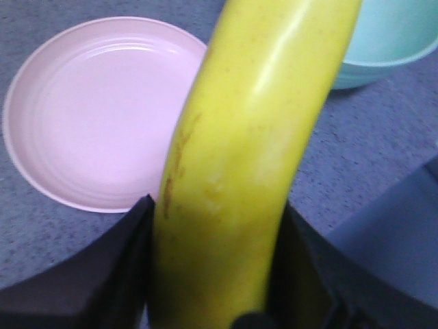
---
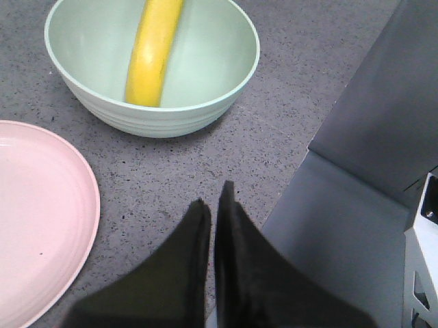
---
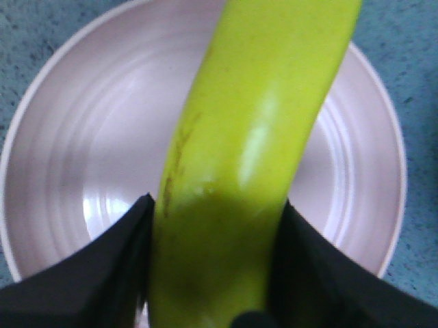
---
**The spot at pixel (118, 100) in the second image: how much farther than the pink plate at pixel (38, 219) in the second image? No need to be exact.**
The spot at pixel (118, 100) in the second image is 8 centimeters farther back.

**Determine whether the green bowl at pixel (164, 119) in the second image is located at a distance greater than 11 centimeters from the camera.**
yes

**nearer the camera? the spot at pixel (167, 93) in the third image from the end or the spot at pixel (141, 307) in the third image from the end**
It's the spot at pixel (141, 307) in the third image from the end.

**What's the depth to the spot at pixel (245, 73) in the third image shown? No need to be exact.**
9 centimeters from the camera.

